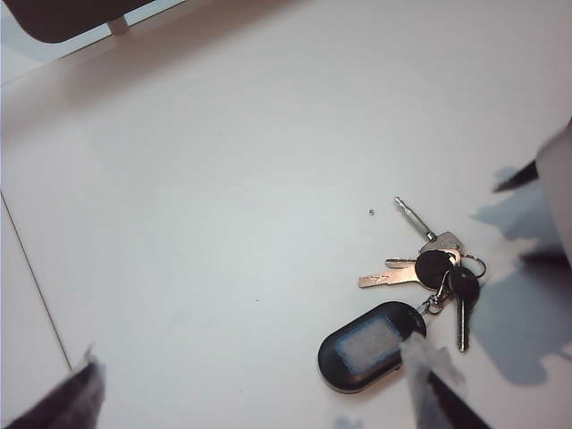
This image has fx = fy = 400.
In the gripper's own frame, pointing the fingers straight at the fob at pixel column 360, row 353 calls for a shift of 4.7 cm to the right and 10.7 cm down.
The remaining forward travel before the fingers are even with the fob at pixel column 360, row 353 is 10.5 cm.
